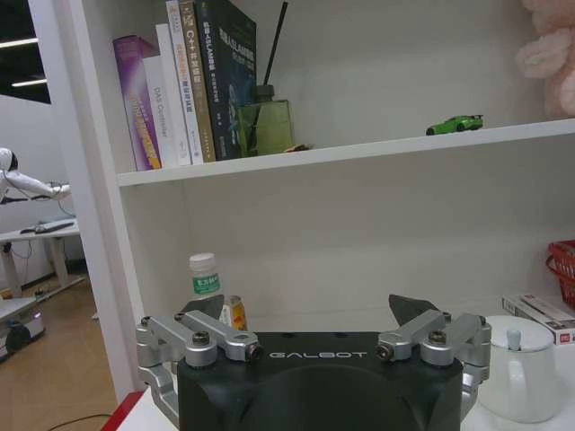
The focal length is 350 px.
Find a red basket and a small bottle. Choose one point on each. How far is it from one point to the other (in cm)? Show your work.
Red basket: pixel (561, 259), depth ≈ 63.5 cm
Small bottle: pixel (202, 264), depth ≈ 54.4 cm
Offset across the image ≈ 62.9 cm
Depth offset = 63.5 - 54.4 = 9.1 cm
Total distance = √(offset across the image² + depth offset²) = √(62.9² + 9.1²) = 63.6 cm
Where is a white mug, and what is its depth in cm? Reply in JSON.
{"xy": [519, 392], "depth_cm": 40.4}
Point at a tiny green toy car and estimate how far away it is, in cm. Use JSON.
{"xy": [460, 123], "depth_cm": 50.3}
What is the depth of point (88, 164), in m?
0.77
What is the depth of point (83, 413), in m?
1.70
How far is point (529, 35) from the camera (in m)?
0.64
